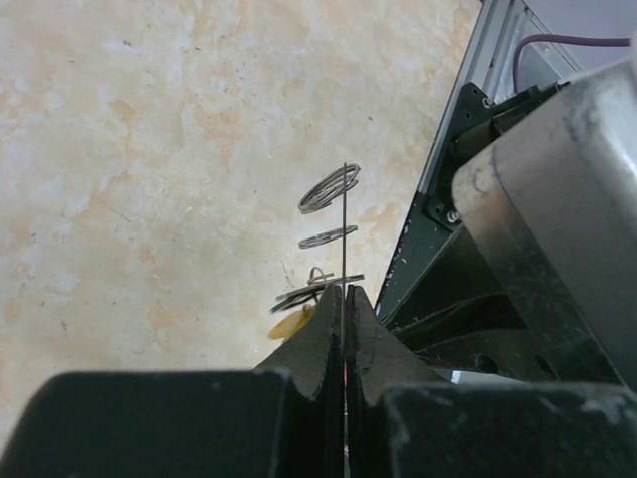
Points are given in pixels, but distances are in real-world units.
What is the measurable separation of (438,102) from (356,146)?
0.145 m

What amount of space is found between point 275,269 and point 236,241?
0.042 metres

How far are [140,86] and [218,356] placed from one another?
0.225 metres

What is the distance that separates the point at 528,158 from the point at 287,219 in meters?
0.353

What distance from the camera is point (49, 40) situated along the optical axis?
32.8cm

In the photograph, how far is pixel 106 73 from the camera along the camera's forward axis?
0.343 metres

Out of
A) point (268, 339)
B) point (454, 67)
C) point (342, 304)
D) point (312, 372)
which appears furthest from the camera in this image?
point (454, 67)

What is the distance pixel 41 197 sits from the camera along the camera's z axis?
0.311 meters

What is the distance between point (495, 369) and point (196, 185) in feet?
0.954

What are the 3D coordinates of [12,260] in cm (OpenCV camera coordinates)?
(-20.3, 1.4, 29.8)

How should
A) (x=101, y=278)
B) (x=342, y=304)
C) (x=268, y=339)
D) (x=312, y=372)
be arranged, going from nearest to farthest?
(x=312, y=372)
(x=342, y=304)
(x=101, y=278)
(x=268, y=339)

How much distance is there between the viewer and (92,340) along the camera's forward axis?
31.3cm

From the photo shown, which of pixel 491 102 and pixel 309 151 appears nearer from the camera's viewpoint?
pixel 309 151

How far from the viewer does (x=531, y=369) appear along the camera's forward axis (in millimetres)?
114

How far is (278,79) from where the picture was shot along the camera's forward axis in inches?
16.39

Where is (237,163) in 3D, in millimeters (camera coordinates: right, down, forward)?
(-70, -66, 384)

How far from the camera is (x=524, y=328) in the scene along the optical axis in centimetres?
10.9

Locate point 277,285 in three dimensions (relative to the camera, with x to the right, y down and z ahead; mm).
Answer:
(-35, 41, 385)

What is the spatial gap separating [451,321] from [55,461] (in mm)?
129

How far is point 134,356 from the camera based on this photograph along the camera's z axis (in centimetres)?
32.4

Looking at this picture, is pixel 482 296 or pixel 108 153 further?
pixel 108 153

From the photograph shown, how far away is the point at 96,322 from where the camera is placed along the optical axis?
315 mm

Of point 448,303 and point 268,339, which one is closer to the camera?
point 448,303
